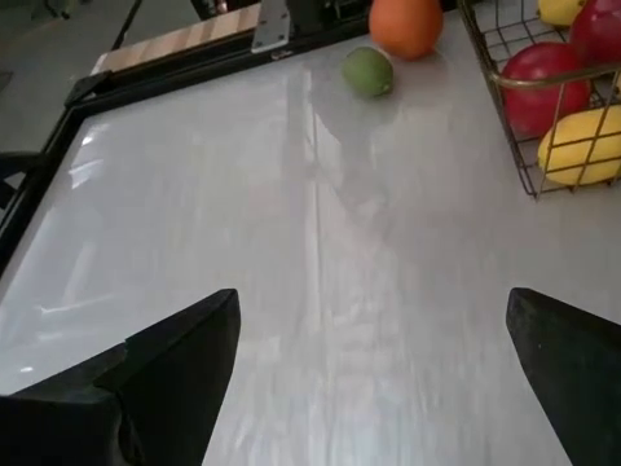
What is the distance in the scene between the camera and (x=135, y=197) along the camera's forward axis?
0.468m

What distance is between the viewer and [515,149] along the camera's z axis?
0.330 meters

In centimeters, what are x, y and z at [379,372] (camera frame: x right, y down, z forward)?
(4.5, 9.1, 27.0)

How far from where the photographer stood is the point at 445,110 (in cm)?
38.6

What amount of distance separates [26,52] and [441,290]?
4.154 m

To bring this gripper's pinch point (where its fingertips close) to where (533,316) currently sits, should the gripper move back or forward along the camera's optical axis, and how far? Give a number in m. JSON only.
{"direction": "back", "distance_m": 0.018}

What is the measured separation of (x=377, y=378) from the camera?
268 millimetres

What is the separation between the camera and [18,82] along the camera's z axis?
308.8 centimetres

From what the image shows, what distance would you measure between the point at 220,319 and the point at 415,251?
240 millimetres

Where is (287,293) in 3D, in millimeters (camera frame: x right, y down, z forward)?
(-17, 47, 329)

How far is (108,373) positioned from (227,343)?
0.034 metres

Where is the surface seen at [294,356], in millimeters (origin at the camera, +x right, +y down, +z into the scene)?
(-11, 87, 296)

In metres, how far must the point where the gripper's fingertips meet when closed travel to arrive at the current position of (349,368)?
0.183

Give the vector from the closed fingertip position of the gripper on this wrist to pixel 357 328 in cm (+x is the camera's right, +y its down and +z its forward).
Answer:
(1.7, 4.7, 18.4)

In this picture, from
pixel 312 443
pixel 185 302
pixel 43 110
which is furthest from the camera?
pixel 43 110

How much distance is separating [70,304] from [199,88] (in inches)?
12.24

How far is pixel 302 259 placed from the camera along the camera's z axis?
0.343 m

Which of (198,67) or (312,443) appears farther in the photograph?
(198,67)

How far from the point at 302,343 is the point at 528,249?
0.566 feet

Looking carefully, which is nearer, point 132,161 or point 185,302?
point 185,302

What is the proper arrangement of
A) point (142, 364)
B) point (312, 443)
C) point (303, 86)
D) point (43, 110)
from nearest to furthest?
point (142, 364) → point (312, 443) → point (303, 86) → point (43, 110)

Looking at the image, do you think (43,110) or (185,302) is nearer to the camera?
(185,302)

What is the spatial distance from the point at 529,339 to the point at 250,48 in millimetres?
537

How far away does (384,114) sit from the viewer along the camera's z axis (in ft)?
1.353

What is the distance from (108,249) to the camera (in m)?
0.432

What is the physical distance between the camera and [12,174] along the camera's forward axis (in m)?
0.545

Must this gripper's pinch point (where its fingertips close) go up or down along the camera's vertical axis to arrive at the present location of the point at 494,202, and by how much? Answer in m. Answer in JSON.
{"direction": "up", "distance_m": 0.043}
